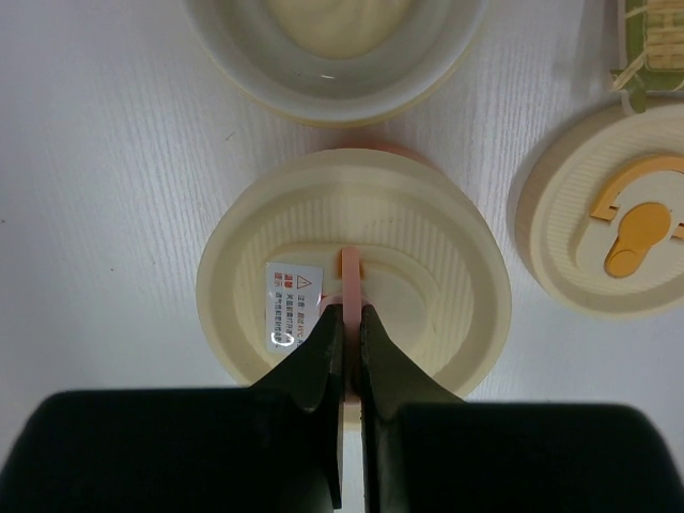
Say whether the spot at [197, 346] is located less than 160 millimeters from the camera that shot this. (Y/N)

N.

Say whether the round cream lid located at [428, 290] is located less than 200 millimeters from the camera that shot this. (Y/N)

Y.

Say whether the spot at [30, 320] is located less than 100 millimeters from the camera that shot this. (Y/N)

N.

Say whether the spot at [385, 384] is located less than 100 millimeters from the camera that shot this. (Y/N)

Y.

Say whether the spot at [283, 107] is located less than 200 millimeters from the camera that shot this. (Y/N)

Y.

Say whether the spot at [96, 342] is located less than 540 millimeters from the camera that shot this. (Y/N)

Y.

